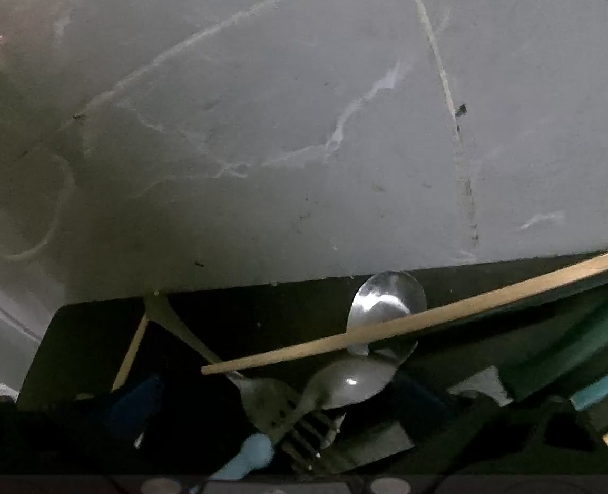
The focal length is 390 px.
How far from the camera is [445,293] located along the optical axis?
0.177 meters

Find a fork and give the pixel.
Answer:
(272, 402)

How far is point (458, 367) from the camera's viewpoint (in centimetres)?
15.0

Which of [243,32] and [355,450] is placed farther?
[355,450]

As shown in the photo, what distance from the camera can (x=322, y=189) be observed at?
163 millimetres

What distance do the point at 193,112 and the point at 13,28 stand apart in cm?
9.0

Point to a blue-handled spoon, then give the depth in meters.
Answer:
[340, 381], 0.160 meters

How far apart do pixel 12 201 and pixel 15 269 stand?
5.04 inches

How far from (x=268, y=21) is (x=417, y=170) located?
0.077m

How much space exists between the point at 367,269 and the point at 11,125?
0.663 feet

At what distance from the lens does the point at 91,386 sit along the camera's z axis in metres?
0.237

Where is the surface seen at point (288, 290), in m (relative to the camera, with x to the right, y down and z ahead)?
(-0.008, 0.024, 0.219)

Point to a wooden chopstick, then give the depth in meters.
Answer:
(430, 318), 0.161 meters

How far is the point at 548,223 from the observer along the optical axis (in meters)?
0.149

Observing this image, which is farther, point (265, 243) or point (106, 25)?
point (265, 243)

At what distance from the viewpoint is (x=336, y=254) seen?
0.196 metres

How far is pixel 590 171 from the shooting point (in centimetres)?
12.2

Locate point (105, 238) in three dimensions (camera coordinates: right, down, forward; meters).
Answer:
(-0.123, -0.007, 0.223)

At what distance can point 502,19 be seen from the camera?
0.091 m

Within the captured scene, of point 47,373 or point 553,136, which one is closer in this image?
point 553,136
